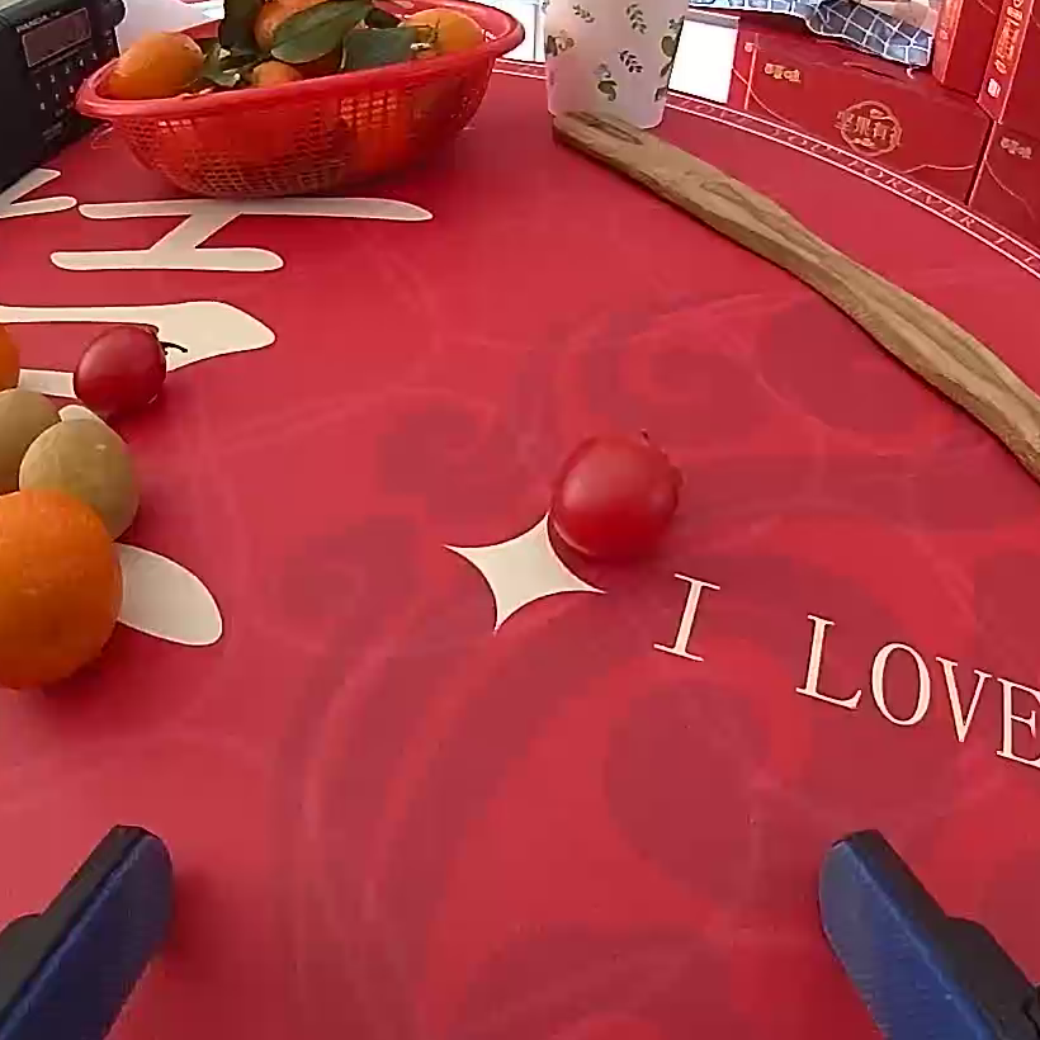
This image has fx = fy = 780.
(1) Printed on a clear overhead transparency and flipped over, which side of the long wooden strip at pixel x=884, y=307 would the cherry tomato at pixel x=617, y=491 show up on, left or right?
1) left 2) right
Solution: 2
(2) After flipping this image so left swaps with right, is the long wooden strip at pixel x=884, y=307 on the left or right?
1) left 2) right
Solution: 1
